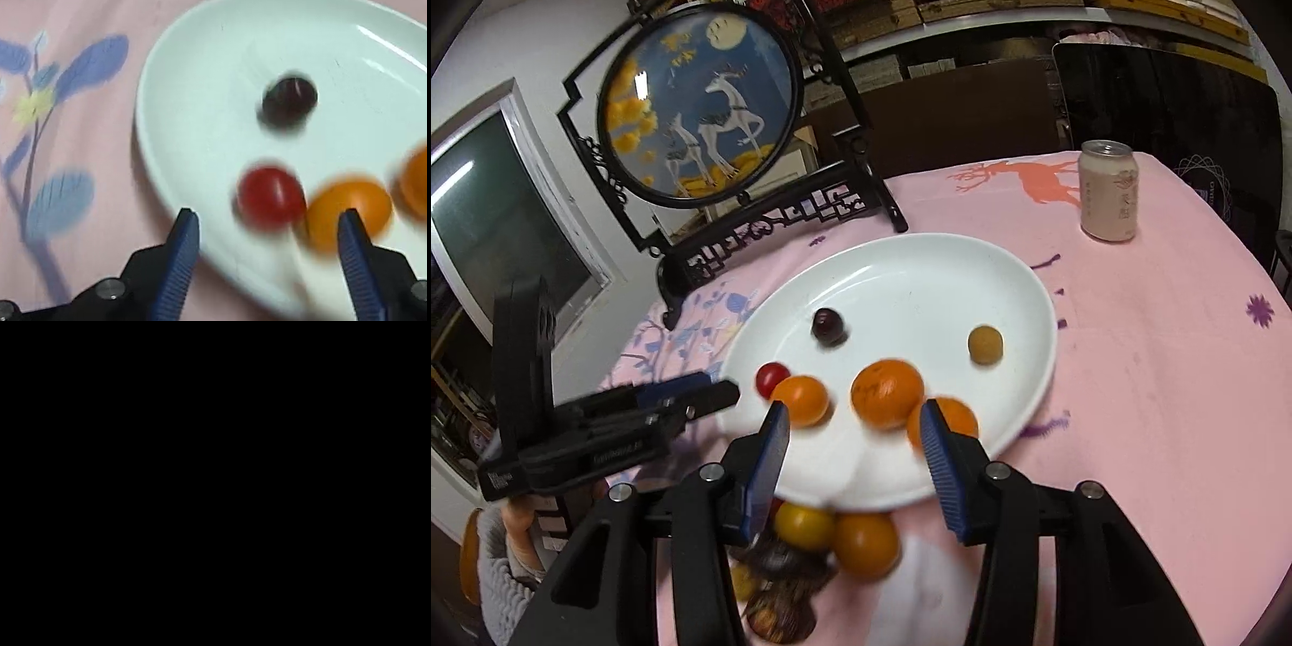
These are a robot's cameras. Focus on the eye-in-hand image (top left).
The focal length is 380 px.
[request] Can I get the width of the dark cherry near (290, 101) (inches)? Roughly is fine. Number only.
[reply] 1
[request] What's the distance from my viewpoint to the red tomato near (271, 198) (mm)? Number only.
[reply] 159
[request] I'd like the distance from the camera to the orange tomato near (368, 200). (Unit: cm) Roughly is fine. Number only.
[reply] 16
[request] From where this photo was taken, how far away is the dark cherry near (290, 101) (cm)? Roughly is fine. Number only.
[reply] 21
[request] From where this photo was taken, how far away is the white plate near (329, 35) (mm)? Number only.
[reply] 288
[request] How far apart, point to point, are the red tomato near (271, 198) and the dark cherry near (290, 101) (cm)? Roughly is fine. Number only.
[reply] 7
